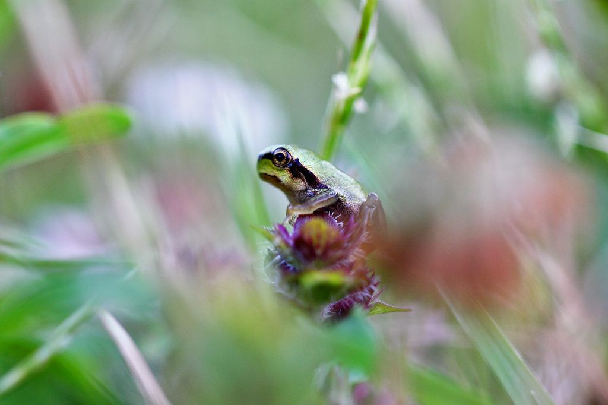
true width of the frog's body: 0.9cm
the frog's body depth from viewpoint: 11.4cm
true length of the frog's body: 1.8cm
